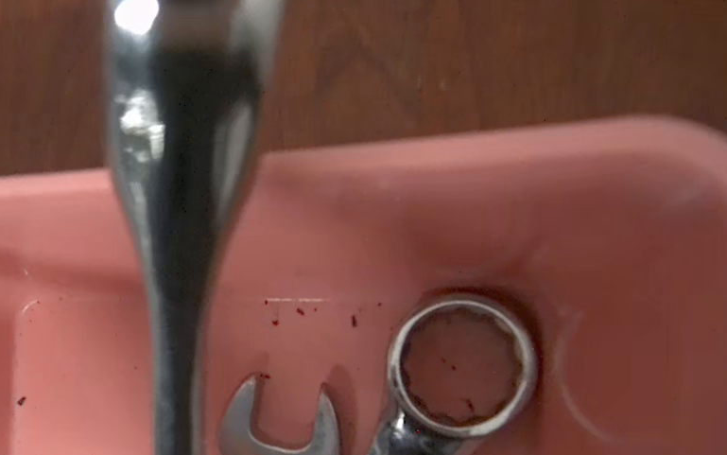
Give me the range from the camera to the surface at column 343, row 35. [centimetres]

That's 17.4 centimetres.

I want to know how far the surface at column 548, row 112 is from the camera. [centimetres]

Around 16.5 centimetres.

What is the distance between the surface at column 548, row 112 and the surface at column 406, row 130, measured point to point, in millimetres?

Approximately 30 millimetres.

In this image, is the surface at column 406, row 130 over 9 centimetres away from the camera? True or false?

true

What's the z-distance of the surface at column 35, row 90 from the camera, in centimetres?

It's 18.4 centimetres away.

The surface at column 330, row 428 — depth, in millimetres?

I'd estimate 149 millimetres.

